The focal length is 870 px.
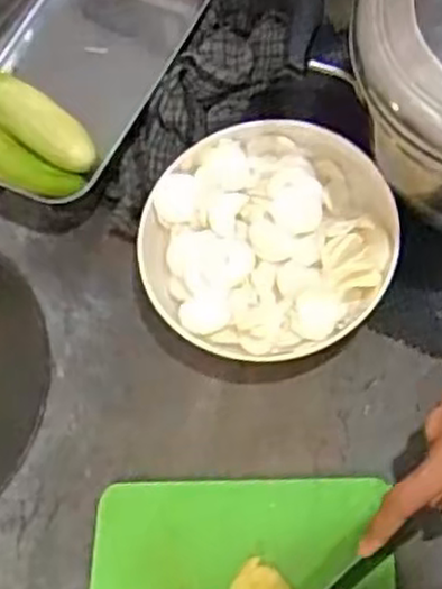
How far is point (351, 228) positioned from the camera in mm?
630

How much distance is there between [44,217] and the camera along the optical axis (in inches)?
28.17

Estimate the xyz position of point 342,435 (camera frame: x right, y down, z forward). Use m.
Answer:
(0.086, 0.099, 0.615)

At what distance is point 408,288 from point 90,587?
0.969ft

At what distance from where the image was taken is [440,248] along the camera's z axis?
0.628 m

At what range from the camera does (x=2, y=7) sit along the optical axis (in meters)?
0.771

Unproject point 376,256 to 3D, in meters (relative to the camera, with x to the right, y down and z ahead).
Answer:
(0.113, -0.028, 0.621)

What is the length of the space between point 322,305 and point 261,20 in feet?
0.859

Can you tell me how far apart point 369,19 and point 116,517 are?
0.377 metres

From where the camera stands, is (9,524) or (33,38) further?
(33,38)

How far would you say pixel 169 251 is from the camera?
66.0 centimetres

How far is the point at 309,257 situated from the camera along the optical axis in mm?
635

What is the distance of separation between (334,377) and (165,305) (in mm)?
133

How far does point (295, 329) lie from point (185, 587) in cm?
18.3

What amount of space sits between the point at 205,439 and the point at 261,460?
0.043 m

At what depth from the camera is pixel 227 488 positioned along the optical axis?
616 mm

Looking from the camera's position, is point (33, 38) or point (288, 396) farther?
point (33, 38)

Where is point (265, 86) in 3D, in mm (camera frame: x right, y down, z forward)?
(37, -172, 710)

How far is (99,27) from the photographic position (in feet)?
2.683

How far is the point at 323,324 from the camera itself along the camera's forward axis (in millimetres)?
615
